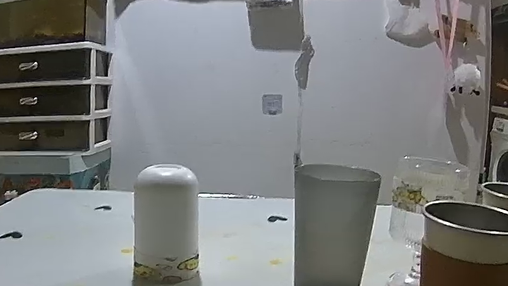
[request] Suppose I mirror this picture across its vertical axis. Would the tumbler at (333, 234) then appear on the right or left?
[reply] left
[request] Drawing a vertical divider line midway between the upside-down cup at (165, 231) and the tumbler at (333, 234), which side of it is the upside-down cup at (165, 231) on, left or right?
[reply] left
